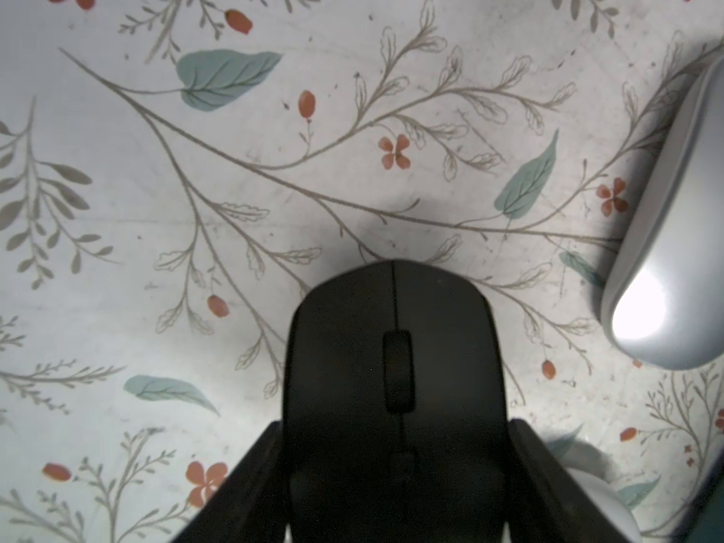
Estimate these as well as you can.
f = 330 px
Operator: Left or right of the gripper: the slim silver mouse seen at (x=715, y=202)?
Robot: right
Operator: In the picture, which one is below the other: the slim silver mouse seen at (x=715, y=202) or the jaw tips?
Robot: the jaw tips
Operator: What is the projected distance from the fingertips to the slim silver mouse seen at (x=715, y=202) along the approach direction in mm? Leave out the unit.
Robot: 43
